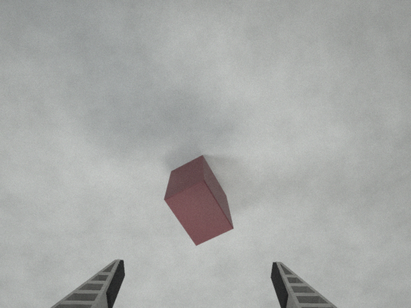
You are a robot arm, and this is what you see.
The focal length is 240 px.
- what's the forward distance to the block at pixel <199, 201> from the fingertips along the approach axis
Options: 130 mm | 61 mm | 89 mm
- 89 mm
